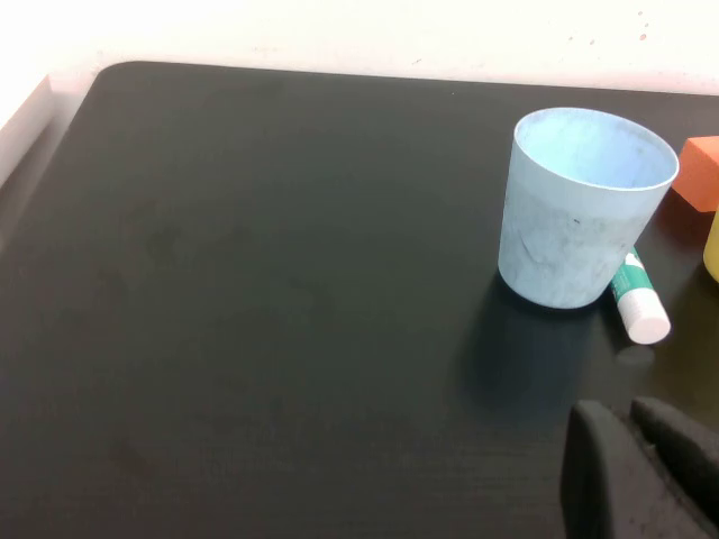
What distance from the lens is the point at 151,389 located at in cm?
30.8

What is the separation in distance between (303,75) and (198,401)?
0.377 m

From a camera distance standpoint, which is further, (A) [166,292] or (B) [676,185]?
(B) [676,185]

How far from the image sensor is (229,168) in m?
0.465

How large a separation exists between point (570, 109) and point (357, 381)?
0.614 feet

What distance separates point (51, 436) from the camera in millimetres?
285

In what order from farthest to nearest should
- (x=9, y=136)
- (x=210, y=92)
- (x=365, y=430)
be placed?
(x=210, y=92)
(x=9, y=136)
(x=365, y=430)

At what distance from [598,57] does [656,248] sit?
27.0 cm

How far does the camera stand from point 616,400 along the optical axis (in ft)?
1.079

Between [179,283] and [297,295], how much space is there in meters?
0.063

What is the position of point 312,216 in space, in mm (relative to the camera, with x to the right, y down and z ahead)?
(-31, -38, 430)

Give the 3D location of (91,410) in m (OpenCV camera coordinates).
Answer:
(-0.116, 0.058, 0.297)

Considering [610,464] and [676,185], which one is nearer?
[610,464]

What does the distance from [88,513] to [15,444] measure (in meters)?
0.048

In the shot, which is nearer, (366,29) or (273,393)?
(273,393)

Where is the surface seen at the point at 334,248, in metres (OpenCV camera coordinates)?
(-0.017, -0.016, 0.404)

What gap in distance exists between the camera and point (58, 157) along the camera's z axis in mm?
458

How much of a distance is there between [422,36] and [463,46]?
0.126 ft

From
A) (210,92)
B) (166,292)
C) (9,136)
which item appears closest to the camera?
(166,292)

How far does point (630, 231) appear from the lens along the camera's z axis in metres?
0.339

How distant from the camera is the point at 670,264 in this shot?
1.390ft

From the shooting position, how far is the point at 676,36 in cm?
62.4

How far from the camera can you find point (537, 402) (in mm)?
323
